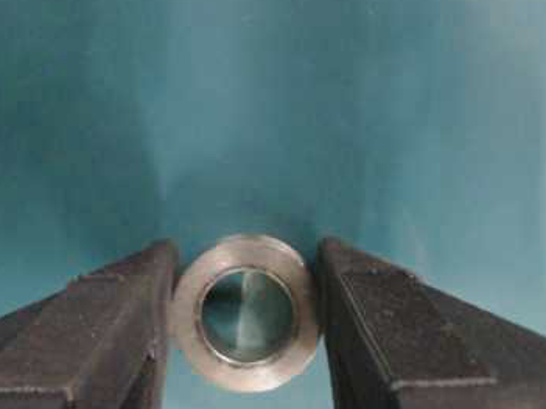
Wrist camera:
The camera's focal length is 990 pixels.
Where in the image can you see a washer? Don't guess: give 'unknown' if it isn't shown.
column 246, row 311
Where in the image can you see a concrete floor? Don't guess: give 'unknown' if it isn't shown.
unknown
